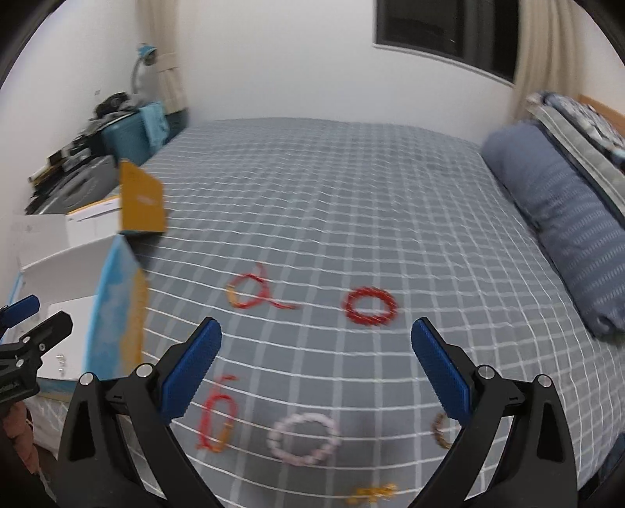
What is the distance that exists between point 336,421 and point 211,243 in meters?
0.385

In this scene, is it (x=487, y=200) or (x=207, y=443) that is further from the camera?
(x=487, y=200)

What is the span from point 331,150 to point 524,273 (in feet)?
2.350

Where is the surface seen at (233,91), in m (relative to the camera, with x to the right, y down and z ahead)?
(-0.416, -0.801, 0.926)

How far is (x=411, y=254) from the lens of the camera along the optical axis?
0.440 m

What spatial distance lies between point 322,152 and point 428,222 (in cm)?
45.8

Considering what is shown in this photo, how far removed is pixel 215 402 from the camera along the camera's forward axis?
0.232 metres

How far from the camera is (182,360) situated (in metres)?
0.072

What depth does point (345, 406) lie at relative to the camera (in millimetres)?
235

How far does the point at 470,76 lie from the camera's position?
2.261 ft

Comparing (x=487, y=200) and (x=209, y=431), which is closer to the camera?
(x=209, y=431)

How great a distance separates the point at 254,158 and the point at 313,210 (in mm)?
392

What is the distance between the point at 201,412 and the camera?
0.219 metres

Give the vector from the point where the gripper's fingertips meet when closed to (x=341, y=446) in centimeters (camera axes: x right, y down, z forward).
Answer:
(2.3, 17.2, 7.1)

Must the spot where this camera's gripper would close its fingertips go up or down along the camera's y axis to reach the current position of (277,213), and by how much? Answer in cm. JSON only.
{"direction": "up", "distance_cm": 12.9}

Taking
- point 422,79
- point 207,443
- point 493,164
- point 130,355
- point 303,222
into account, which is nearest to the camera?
point 207,443

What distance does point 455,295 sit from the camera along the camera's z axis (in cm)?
35.6

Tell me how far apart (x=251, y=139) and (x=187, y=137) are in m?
0.379

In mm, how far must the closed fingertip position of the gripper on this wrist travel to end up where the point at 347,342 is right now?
191

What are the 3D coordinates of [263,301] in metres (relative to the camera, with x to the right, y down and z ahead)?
(-0.083, 0.068, 0.347)

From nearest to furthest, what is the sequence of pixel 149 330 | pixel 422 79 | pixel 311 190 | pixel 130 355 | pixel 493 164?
pixel 130 355 < pixel 149 330 < pixel 311 190 < pixel 493 164 < pixel 422 79

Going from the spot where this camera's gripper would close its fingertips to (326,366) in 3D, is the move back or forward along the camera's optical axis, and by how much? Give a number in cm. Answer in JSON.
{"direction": "forward", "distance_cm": 14.3}

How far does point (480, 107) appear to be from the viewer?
2.544ft

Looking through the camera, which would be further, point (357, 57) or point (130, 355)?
point (357, 57)

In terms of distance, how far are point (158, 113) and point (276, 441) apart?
1.296 metres

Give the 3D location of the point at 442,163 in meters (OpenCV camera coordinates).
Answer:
(0.460, -0.340, 0.766)

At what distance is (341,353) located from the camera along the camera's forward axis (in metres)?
0.287
